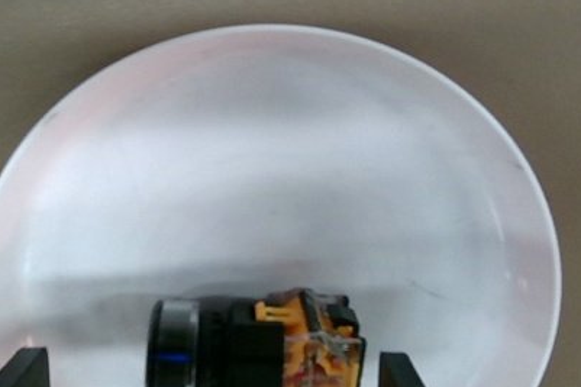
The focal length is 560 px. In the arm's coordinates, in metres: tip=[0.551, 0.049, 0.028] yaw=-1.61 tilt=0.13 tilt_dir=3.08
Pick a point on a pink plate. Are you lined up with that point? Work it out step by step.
Pink plate: at (267, 145)
Going straight down, the gripper lands at: (220, 350)
Gap right in the image ≈ 0.016 m
Gap up in the image ≈ 0.059 m
Image right, in the arm's axes = (cos(yaw), sin(yaw)) = (cos(-1.61), sin(-1.61)) = (-0.039, -0.999)
Image up, in the arm's axes = (-sin(yaw), cos(yaw)) = (0.999, -0.039)
Move = gap right × image right + gap up × image up = 0.016 × (-0.039, -0.999) + 0.059 × (0.999, -0.039) = (0.058, -0.018) m
Target = tip + move = (0.551, 0.049) + (0.058, -0.018) = (0.609, 0.031) m
Distance to move = √(0.058² + (-0.018)²) = 0.061 m
Lined up (within 0.02 m)? 0.061 ≥ 0.02, so no
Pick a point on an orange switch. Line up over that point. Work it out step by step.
Orange switch: at (252, 368)
Going straight down, the gripper lands at: (220, 350)
Gap right in the image ≈ 0.010 m
Gap up in the image ≈ -0.005 m
Image right, in the arm's axes = (cos(yaw), sin(yaw)) = (cos(-1.61), sin(-1.61)) = (-0.039, -0.999)
Image up, in the arm's axes = (-sin(yaw), cos(yaw)) = (0.999, -0.039)
Move = gap right × image right + gap up × image up = 0.010 × (-0.039, -0.999) + (-0.005) × (0.999, -0.039) = (-0.005, -0.010) m
Target = tip + move = (0.551, 0.049) + (-0.005, -0.010) = (0.546, 0.039) m
Distance to move = √((-0.005)² + (-0.010)²) = 0.011 m
Lined up to begin with (within 0.02 m)? 0.011 < 0.02, so yes
